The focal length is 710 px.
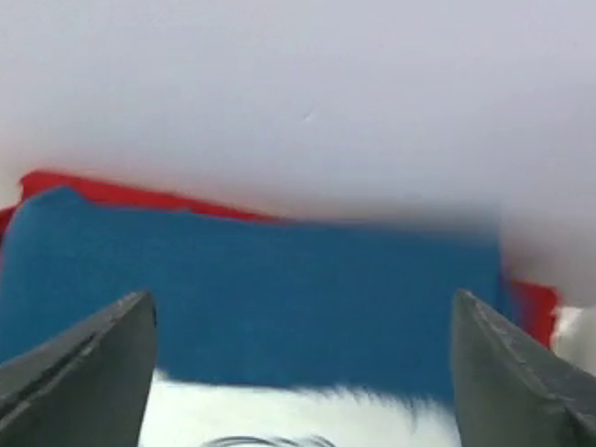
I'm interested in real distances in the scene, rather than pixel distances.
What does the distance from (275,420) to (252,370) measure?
0.82 inches

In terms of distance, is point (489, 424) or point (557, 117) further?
point (557, 117)

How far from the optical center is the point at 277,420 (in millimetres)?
264

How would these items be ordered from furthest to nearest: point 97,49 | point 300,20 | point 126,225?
point 126,225 > point 97,49 > point 300,20

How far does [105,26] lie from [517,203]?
0.174 metres

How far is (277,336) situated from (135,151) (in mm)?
90

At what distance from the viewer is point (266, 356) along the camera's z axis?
27.3 centimetres

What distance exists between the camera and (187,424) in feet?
0.842

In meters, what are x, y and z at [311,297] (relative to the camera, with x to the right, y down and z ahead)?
(0.006, 0.030, 0.288)

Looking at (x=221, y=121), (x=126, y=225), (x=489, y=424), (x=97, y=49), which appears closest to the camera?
(x=489, y=424)

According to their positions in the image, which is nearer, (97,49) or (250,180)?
(97,49)

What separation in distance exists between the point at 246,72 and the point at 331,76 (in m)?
0.026

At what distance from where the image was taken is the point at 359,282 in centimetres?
29.5

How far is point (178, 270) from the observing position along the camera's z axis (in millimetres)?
284

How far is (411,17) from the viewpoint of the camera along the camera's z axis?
0.186 meters

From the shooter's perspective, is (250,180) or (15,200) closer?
(250,180)

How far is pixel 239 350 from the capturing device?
0.273 metres

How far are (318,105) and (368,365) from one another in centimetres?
10.9

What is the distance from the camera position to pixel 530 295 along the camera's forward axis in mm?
335

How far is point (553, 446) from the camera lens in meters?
0.079

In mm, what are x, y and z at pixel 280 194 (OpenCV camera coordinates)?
(-7, -12, 298)

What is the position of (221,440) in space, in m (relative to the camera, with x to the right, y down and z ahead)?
(-0.028, 0.079, 0.257)

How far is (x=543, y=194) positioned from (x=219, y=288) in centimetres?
13.4
